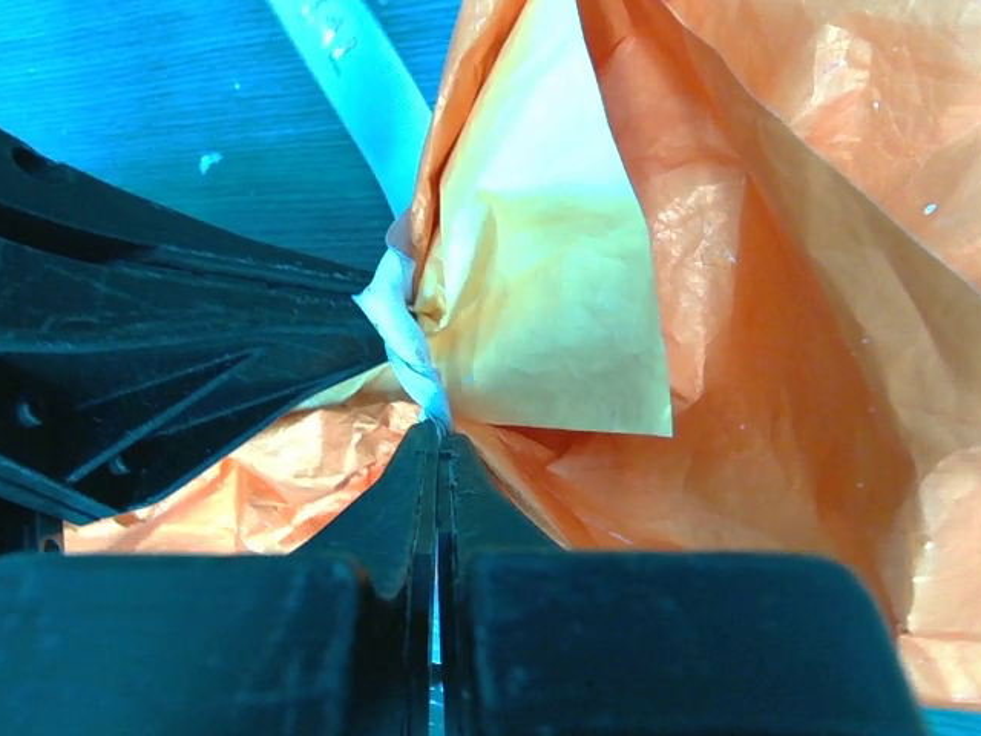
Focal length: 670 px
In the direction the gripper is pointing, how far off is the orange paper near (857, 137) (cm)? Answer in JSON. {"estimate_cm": 7}
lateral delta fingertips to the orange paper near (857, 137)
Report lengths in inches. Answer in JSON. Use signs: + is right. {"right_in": 4}
